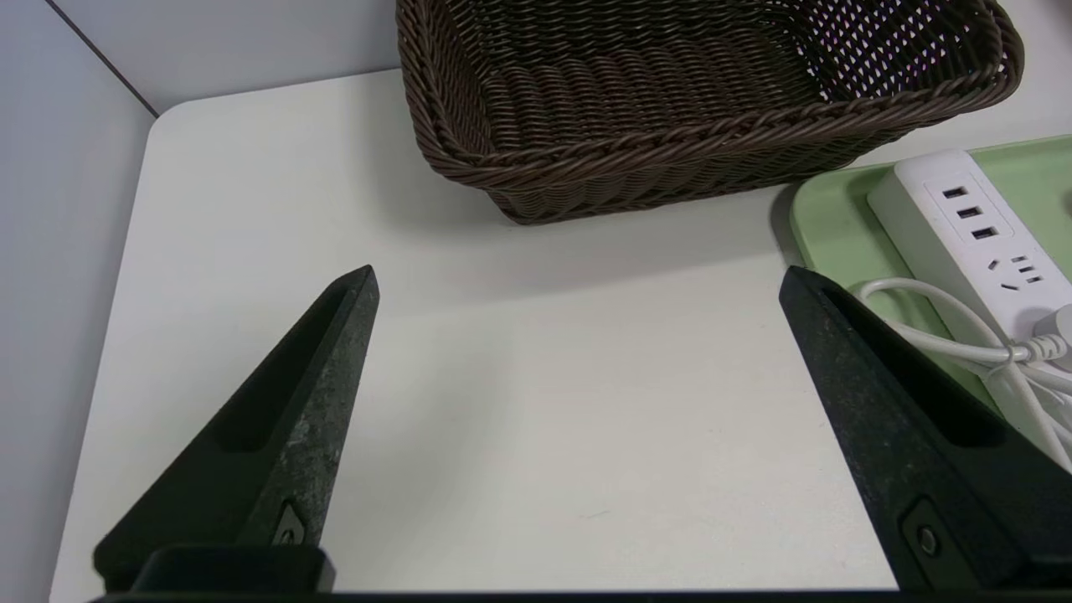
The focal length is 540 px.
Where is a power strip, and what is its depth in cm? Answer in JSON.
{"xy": [969, 248], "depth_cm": 28.5}
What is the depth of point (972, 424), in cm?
7.6
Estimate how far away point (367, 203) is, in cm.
36.3
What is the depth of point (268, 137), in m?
0.40
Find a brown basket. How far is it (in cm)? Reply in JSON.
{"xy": [600, 105], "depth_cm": 37.4}
